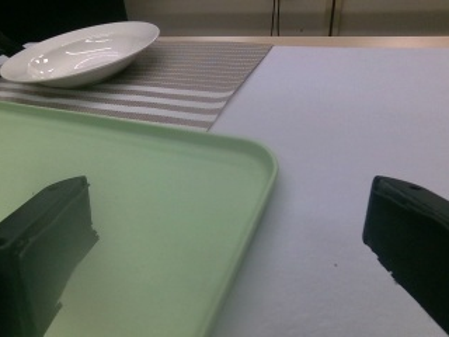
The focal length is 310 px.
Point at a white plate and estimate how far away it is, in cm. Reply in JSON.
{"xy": [84, 55], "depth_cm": 45.6}
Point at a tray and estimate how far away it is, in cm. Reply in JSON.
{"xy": [181, 181], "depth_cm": 21.3}
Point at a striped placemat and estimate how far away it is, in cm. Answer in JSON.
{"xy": [176, 87], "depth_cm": 33.7}
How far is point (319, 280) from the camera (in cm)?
15.3
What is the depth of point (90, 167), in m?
0.24
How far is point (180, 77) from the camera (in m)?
0.35
